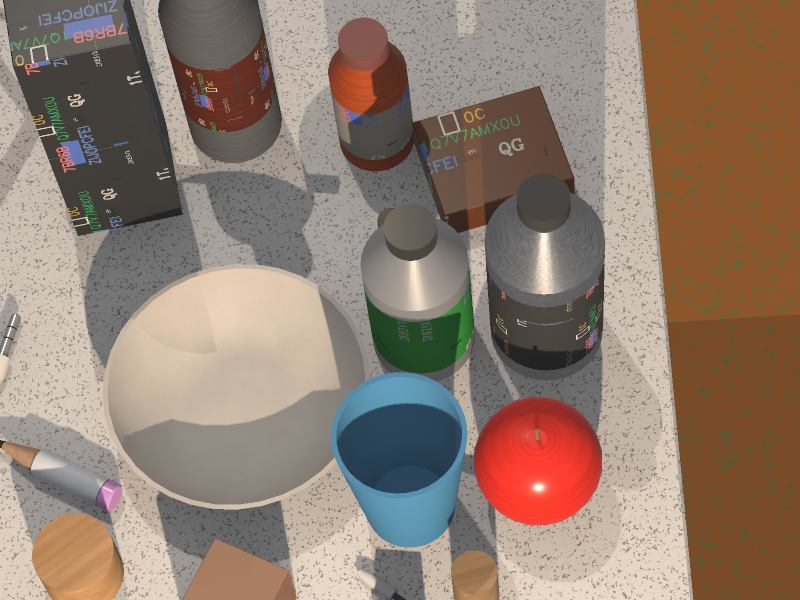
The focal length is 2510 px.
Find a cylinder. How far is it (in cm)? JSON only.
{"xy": [77, 559], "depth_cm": 146.1}
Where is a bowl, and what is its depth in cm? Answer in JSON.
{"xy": [232, 385], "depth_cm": 154.0}
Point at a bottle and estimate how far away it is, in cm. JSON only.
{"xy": [418, 294], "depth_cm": 144.0}
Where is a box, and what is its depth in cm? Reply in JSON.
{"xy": [95, 109], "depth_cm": 146.7}
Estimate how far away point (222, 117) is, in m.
1.56
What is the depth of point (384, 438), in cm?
147.5
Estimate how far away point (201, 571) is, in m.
1.44
